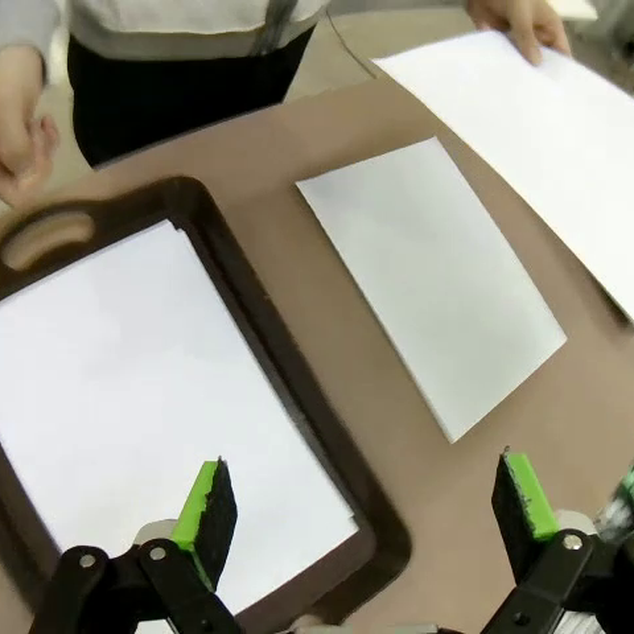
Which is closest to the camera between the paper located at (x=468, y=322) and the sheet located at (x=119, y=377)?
the sheet
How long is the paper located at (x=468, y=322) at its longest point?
29.3 cm
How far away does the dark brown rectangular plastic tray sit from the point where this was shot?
36.6 cm
